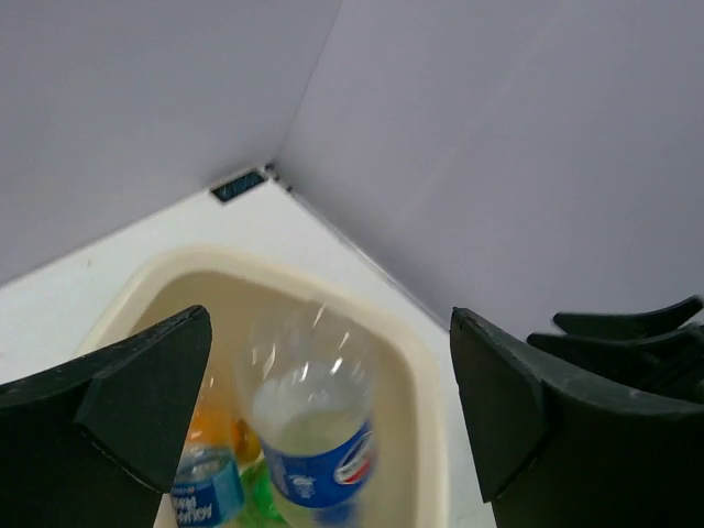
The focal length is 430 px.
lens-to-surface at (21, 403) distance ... 6.5 cm
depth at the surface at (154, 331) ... 11.4 cm
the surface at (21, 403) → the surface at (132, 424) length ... 3.4 cm
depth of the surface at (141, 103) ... 42.8 cm
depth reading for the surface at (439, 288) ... 72.8 cm
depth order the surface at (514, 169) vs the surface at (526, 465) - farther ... The surface at (514, 169)
